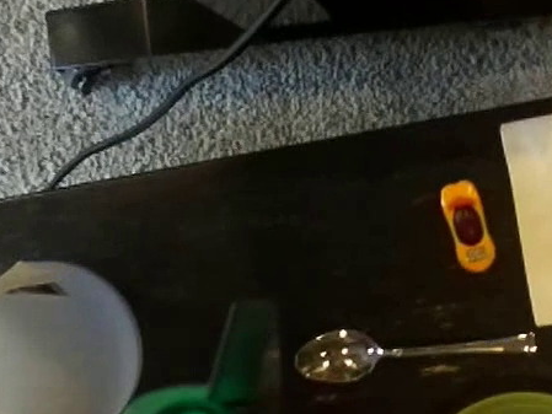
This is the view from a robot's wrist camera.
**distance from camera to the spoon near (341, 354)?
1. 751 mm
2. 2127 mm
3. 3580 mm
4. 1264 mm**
1.

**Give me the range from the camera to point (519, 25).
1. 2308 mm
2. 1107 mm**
2.

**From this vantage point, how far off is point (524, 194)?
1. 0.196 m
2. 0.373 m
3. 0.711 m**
3.

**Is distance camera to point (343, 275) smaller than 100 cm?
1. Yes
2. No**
1.

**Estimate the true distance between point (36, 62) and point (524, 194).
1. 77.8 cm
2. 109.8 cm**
1.

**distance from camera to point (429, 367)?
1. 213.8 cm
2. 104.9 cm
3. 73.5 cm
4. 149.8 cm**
3.

